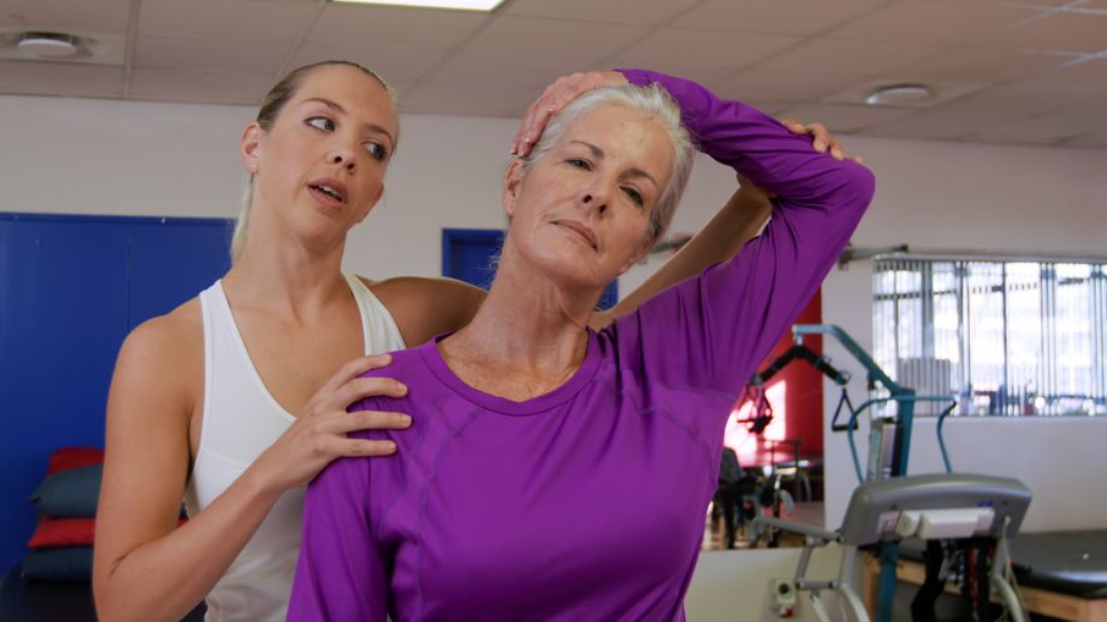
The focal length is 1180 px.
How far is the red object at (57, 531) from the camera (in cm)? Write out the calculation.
Edge pixels: (32, 535), (94, 534)
Actual span ≈ 25.6 cm
Apparent span = sqrt((94 - 32)^2 + (535 - 534)^2) = 62 px
Depth = focal length * actual span / apparent span = 1180 * 25.6 / 62 = 487.2 cm
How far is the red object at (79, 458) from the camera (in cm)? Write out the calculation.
Edge pixels: (48, 462), (104, 451)
Actual span ≈ 26.2 cm
Apparent span = sqrt((104 - 48)^2 + (462 - 451)^2) = 57 px
Depth = focal length * actual span / apparent span = 1180 * 26.2 / 57 = 542.4 cm
